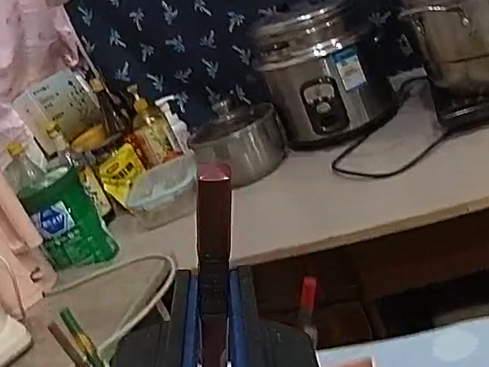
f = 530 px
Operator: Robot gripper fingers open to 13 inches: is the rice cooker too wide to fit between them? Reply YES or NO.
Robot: NO.
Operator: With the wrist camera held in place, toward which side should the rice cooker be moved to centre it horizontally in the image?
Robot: Left.
